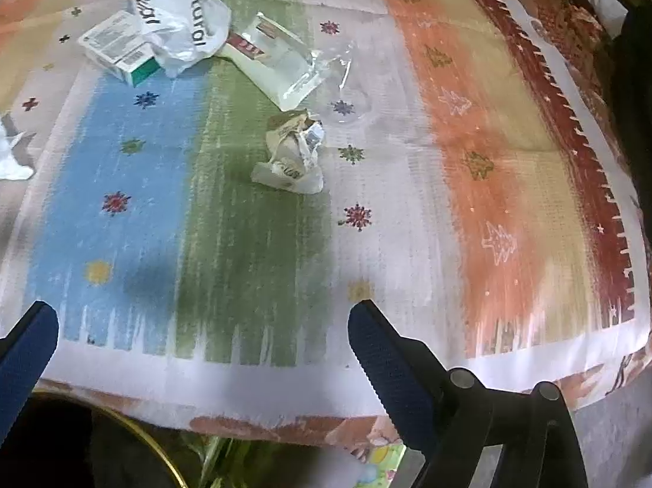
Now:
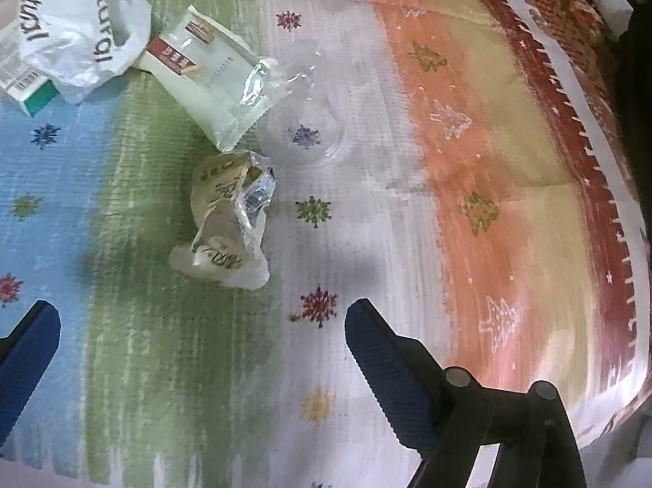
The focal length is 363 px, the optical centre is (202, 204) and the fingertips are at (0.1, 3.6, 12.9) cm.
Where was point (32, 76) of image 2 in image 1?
[137, 55]
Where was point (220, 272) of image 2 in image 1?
[289, 180]
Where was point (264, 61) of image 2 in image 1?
[314, 53]
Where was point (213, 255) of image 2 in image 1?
[284, 168]
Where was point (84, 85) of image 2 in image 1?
[187, 60]
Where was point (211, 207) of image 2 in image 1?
[281, 139]
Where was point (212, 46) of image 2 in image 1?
[275, 42]
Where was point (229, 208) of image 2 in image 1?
[293, 142]
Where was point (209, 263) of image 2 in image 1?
[281, 172]
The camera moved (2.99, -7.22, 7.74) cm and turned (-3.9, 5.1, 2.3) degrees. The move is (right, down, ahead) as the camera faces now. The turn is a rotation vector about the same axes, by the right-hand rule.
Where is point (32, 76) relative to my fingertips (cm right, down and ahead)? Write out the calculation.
Match in image 1: (137, 55)
Lens distortion: too large to triangulate
Depth ≈ 24.9 cm
Right of the camera ≈ -13.3 cm
Down from the camera ≈ -10.0 cm
Offset = (right, down, depth) − fingertips = (-13.3, -10.0, 24.9) − (0.1, 3.6, 12.9) = (-13.4, -13.6, 12.0) cm
Would the fingertips close on that exact spot? no
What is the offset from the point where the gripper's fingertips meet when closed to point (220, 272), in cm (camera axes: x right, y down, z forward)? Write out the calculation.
Match in image 1: (289, 180)
Lens distortion: small
Corrected for the turn = (289, 180) rotated by (3.9, -5.1, -2.3) degrees = (254, 153)
Parallax in y = 153 − 272 = -119 px
Pixels from centre = 153 − 204 = -51 px
Depth = (focal length × move down − pixels from centre × move ahead) / parallax = (363 × (-7.22) − (-51) × 7.74) / (-119) = (-2620.86 − (-394.74)) / (-119) = -2226.12 / (-119) = 18.7 cm
Right of the camera = (x − centre x) × depth / focal length = (220 − 202) × 18.7 / 363 = 0.9 cm
Down from the camera = (y − centre y) × depth / focal length = (272 − 204) × 18.7 / 363 = 3.5 cm
Offset = (right, down, depth) − fingertips = (0.9, 3.5, 18.7) − (0.1, 3.6, 12.9) = (0.8, -0.1, 5.8) cm
Would the fingertips close on that exact spot? no
